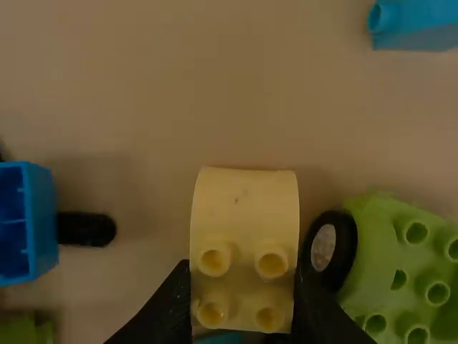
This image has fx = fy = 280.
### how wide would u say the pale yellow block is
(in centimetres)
3.2 cm

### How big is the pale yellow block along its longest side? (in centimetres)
5.0 cm

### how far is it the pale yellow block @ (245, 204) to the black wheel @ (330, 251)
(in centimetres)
3.2 cm

